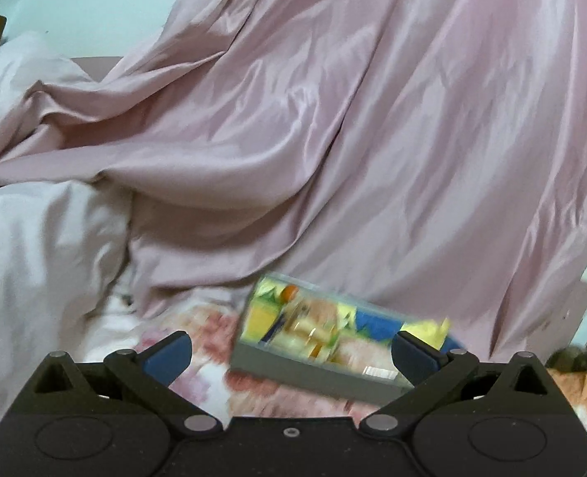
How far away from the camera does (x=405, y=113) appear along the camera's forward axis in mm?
529

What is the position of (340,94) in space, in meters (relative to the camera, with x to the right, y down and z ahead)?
(0.075, -0.233, 0.459)

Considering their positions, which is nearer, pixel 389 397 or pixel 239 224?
pixel 389 397

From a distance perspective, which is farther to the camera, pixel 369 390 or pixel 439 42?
pixel 439 42

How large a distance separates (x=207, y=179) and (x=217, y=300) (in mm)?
167

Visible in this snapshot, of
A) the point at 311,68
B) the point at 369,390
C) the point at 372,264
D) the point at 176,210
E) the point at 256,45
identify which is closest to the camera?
the point at 369,390

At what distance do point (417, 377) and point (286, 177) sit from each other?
0.325m

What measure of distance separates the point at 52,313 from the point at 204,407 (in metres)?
0.170

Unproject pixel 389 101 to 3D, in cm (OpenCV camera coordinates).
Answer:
(15.0, -21.7, 43.7)

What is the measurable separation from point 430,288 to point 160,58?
2.005ft

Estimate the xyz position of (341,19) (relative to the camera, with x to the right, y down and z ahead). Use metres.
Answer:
(0.087, -0.400, 0.456)

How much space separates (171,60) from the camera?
0.347 m

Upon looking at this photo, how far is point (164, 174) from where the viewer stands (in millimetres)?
283

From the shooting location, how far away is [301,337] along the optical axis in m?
0.290

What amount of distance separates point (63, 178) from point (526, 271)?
2.868 ft

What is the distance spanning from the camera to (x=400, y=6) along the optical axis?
382 mm

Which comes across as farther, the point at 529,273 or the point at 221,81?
the point at 529,273

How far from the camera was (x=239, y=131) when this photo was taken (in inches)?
16.26

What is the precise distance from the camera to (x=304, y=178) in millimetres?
423

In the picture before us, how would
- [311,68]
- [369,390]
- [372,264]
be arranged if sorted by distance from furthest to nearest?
1. [372,264]
2. [311,68]
3. [369,390]

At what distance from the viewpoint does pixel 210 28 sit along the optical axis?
342 millimetres

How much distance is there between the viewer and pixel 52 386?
6.3cm

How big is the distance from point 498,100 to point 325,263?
0.469 m
